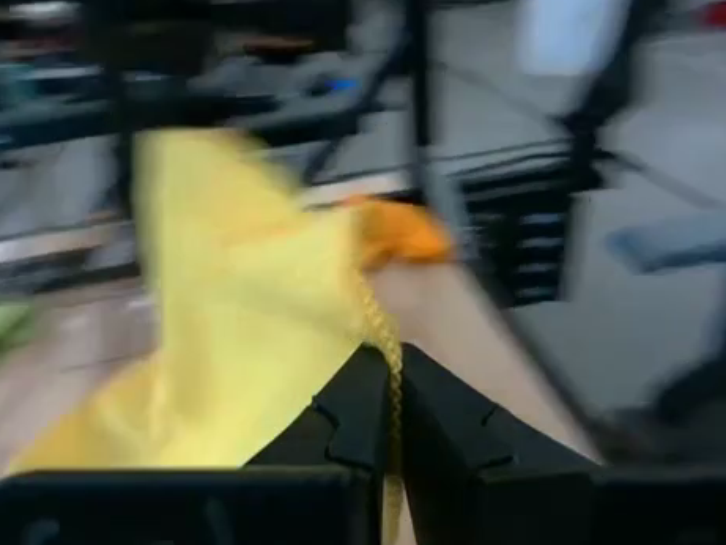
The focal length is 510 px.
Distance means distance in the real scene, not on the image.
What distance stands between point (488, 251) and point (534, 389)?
33.9cm

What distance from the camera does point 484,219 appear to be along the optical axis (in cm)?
72.9

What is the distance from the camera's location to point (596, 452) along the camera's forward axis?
1.261 ft

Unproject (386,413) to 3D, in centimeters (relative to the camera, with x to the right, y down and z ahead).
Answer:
(0.4, 2.2, 8.1)

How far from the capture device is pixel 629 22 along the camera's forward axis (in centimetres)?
63.4

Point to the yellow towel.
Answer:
(381, 336)

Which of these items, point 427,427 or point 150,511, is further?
point 427,427

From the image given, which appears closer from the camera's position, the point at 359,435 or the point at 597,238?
the point at 359,435

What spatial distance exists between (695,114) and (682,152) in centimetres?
66.0

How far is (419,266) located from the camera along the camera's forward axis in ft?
2.038

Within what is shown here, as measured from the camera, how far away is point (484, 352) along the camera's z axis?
49.1 centimetres

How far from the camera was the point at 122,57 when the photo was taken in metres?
0.245

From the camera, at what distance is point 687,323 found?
1.687 m

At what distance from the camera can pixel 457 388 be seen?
0.082 m

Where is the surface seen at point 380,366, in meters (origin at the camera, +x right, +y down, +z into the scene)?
(0.003, 0.017, 0.092)

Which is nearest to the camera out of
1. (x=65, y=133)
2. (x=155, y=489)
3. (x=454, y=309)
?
(x=155, y=489)

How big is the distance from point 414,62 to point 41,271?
1.805 feet

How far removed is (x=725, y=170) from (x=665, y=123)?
70.7cm
